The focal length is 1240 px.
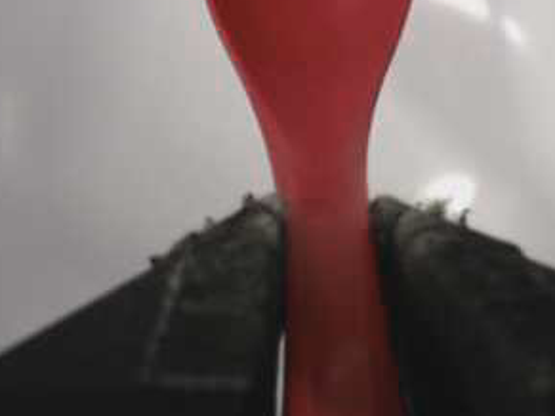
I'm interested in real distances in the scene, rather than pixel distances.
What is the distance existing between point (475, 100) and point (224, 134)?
5.4cm

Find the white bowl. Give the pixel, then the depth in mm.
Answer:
(56, 77), 249 mm

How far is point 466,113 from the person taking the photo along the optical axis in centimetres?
25.9

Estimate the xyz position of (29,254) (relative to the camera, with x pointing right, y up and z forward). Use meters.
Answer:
(-0.049, -0.009, 0.244)

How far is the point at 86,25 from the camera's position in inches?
9.89

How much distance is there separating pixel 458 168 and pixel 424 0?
0.117 feet

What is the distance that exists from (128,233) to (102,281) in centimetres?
1.3

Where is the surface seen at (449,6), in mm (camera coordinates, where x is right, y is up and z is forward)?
(35, 42, 256)

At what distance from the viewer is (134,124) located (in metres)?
0.261

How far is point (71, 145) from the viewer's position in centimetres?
25.5

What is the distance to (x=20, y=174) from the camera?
0.804ft

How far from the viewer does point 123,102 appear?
25.9 cm

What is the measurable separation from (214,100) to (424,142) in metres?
0.045

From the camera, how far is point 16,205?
0.244m

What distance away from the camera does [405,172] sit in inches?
10.38
